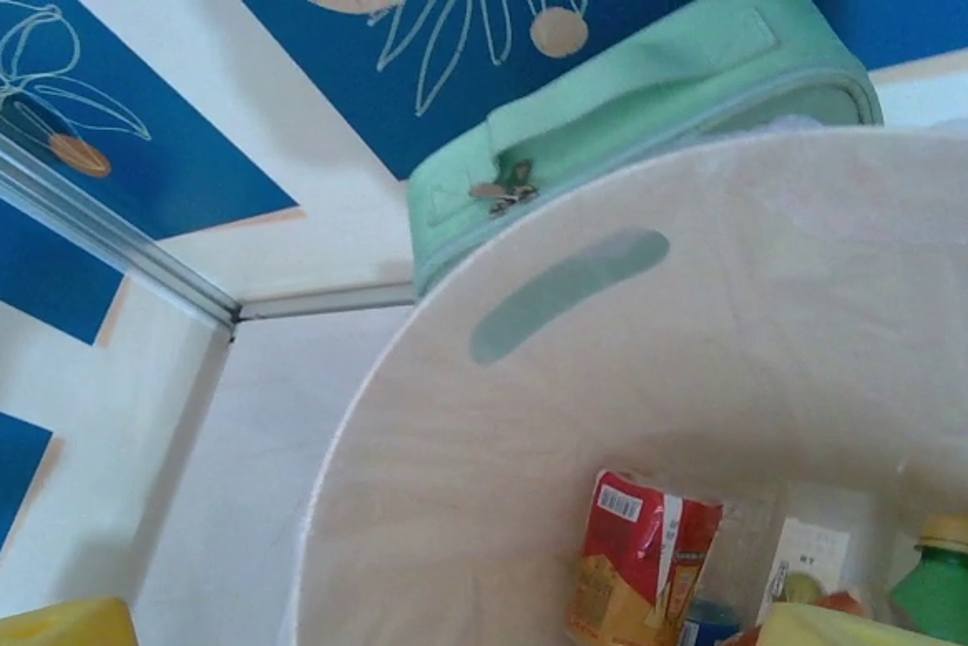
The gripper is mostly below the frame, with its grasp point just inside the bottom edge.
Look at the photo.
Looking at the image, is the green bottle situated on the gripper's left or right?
right
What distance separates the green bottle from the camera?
about 0.288m
